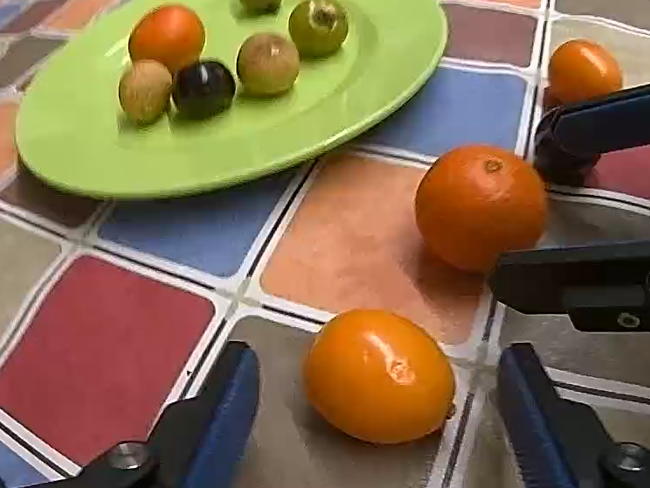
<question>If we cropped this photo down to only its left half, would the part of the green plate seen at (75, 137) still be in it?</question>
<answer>yes</answer>
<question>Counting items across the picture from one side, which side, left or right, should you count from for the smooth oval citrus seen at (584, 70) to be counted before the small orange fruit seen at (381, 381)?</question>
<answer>right</answer>
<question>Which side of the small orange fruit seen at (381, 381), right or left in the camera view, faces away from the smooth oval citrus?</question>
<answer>left</answer>
